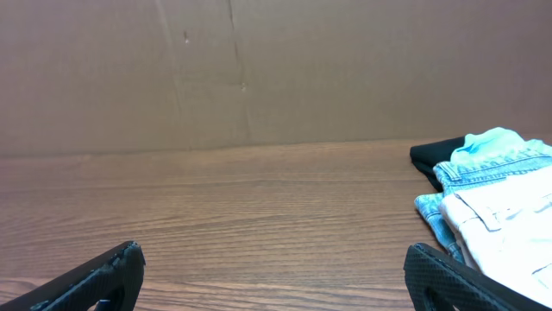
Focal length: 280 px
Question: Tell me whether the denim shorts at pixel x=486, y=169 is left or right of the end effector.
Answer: Easy: right.

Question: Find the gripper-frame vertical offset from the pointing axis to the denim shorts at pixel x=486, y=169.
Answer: You'd move 0.099 metres down.

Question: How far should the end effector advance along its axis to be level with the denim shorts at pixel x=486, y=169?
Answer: The denim shorts at pixel x=486, y=169: 0.254 metres.

